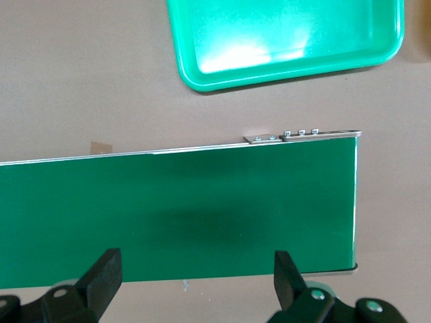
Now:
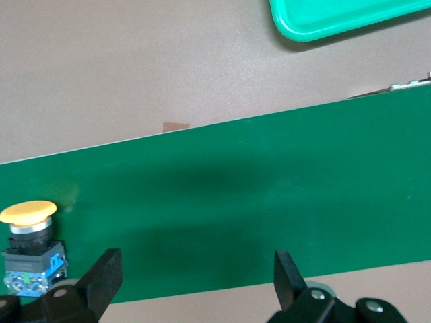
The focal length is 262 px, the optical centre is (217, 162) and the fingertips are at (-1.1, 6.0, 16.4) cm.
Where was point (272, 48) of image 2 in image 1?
[181, 90]
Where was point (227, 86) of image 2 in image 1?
[144, 117]
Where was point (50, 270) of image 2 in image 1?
out of view
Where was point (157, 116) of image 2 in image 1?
[85, 135]
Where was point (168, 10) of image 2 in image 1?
[95, 50]
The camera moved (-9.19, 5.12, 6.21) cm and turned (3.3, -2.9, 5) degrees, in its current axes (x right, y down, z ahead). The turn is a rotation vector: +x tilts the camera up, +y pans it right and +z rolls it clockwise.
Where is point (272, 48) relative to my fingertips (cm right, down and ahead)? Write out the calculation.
Match in image 1: (181, 90)
Lens distortion: small
Without the rotation = (181, 90) rotated by (-3.3, 2.9, -5) degrees = (189, 109)
Disparity in x = 189 - 272 = -83 px
Pixels from centre = 189 - 217 = -28 px
Depth = (focal length × move right - pixels from centre × move ahead) / disparity = (262 × (-9.19) - (-28) × 6.21) / (-83) = (-2407.78 - (-173.88)) / (-83) = -2233.9 / (-83) = 26.9 cm
Right of the camera ≈ 5.7 cm
Down from the camera ≈ -11.9 cm
Offset = (right, down, depth) - fingertips = (5.7, -11.9, 26.9) - (-1.1, 6.0, 16.4) = (6.8, -17.9, 10.5) cm
Is that point where the fingertips would close? no
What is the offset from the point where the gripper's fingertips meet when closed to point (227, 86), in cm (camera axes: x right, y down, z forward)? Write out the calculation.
Match in image 1: (144, 117)
Lens distortion: small
Without the rotation = (144, 117) rotated by (-3.3, 2.9, -5) degrees = (156, 139)
Disparity in x = 156 - 227 = -71 px
Pixels from centre = 156 - 217 = -61 px
Depth = (focal length × move right - pixels from centre × move ahead) / disparity = (262 × (-9.19) - (-61) × 6.21) / (-71) = (-2407.78 - (-378.81)) / (-71) = -2028.97 / (-71) = 28.6 cm
Right of the camera ≈ 1.2 cm
Down from the camera ≈ -8.4 cm
Offset = (right, down, depth) - fingertips = (1.2, -8.4, 28.6) - (-1.1, 6.0, 16.4) = (2.3, -14.4, 12.2) cm
Is that point where the fingertips would close? no
